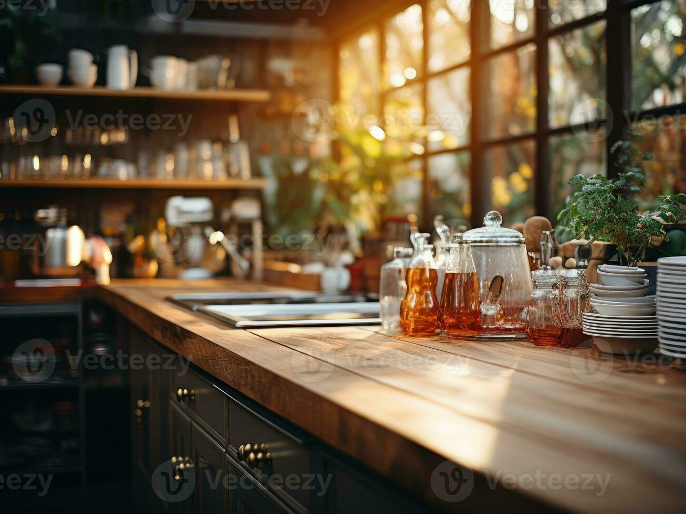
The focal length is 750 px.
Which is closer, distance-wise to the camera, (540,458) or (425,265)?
(540,458)

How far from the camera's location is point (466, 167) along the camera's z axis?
3930mm

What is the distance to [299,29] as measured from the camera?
15.2 ft

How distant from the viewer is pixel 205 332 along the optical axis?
63.8 inches

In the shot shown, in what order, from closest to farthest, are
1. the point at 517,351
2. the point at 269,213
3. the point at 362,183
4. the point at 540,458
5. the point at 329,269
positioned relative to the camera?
the point at 540,458 → the point at 517,351 → the point at 329,269 → the point at 362,183 → the point at 269,213

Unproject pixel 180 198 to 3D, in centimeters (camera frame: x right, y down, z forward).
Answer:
(-95, -34, 436)

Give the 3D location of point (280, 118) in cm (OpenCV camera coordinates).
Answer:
(-39, -87, 466)

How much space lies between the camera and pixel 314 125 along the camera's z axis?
15.5 feet

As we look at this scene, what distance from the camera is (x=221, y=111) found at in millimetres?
4557

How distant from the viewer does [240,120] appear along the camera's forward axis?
459cm

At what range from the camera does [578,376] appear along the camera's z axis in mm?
1074

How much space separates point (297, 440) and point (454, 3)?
3006mm

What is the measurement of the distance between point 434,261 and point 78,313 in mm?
2548

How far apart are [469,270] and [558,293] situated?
0.19 metres

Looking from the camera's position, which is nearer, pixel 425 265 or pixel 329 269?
pixel 425 265

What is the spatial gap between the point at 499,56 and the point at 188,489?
2.13m

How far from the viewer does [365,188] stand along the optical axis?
3839 millimetres

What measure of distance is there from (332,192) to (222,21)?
4.03ft

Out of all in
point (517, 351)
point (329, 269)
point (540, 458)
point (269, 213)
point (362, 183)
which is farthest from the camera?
point (269, 213)

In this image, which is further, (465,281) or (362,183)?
(362,183)

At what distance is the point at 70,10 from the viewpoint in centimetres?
427

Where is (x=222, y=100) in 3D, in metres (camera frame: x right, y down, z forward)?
(-0.71, -0.93, 4.43)

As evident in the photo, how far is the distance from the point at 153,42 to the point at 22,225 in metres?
1.31
